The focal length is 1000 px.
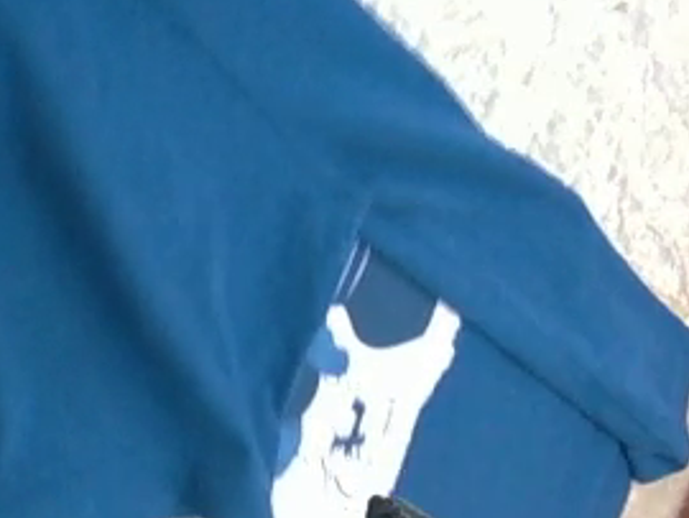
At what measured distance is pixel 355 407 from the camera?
421 mm

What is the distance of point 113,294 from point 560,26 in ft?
0.974

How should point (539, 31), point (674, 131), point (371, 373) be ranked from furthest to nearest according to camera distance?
point (674, 131), point (539, 31), point (371, 373)

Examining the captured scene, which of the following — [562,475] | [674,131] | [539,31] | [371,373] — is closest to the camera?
[371,373]

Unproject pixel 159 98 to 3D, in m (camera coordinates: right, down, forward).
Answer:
(-0.057, -0.049, 0.308)

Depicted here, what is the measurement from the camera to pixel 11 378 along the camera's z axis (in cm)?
27.2

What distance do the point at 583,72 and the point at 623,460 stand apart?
0.249 meters

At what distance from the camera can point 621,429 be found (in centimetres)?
60.9

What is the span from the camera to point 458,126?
1.399 ft

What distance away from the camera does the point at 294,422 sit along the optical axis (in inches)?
15.35

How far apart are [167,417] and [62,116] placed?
0.339 ft

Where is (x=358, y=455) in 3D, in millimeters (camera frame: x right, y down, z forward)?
(6, 84, 427)

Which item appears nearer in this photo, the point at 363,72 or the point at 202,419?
the point at 202,419

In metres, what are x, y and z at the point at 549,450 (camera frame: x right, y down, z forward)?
(0.111, 0.106, 0.564)

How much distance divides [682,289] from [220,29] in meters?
0.446

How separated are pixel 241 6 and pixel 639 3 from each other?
302mm

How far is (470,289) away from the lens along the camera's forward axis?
46.7 centimetres

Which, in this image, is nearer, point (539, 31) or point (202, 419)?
point (202, 419)

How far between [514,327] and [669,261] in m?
0.201

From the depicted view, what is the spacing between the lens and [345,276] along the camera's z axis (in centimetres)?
40.4

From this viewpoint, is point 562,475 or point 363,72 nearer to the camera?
point 363,72

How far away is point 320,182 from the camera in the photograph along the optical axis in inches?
14.61

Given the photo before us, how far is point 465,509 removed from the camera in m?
0.505
